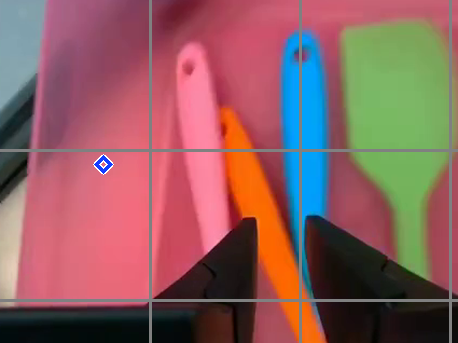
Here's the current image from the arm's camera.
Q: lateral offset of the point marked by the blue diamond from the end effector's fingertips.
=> Left by 0.074 m.
